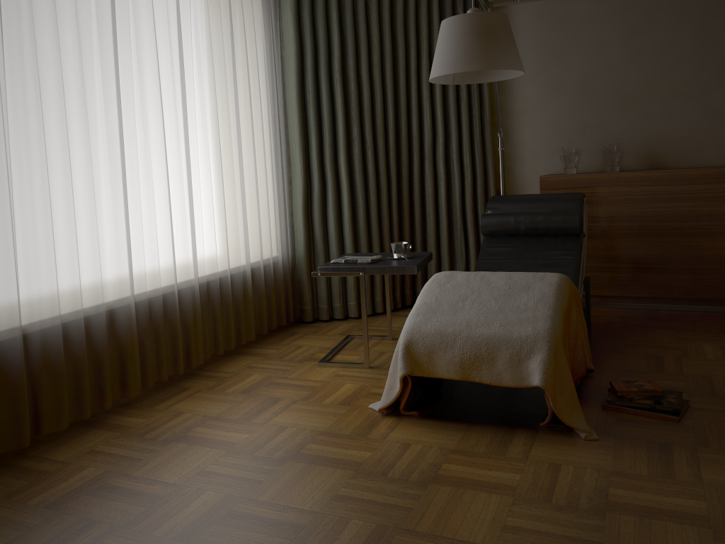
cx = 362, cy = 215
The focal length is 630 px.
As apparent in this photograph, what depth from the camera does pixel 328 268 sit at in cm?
321

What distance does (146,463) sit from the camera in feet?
7.32

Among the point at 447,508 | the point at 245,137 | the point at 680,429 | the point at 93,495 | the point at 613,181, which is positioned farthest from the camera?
the point at 613,181

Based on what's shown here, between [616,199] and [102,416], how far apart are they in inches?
128

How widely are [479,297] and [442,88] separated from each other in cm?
230

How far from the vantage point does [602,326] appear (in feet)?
12.2

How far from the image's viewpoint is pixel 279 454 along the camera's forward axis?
2.25 m

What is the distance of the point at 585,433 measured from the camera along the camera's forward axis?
2.23 m

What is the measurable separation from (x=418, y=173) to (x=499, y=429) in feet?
7.76

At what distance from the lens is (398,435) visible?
2.35 metres

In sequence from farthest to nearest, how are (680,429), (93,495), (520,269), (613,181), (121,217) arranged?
(613,181), (520,269), (121,217), (680,429), (93,495)

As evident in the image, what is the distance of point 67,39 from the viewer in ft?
8.49

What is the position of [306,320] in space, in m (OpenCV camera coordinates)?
(-0.38, 0.70, 4.17)

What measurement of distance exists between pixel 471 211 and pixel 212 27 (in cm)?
219

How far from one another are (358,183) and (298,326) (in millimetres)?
1035

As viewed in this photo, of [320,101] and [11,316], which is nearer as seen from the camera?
[11,316]

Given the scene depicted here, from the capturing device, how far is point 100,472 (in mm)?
2187

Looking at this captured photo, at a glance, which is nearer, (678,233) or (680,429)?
(680,429)

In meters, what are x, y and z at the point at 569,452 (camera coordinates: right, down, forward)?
(0.71, 0.81, 2.14)

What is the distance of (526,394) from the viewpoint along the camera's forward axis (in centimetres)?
269

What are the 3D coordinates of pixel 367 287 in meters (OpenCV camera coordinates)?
(0.03, 0.49, 4.25)

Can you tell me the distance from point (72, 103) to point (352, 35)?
80.9 inches

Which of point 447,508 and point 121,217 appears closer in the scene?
point 447,508
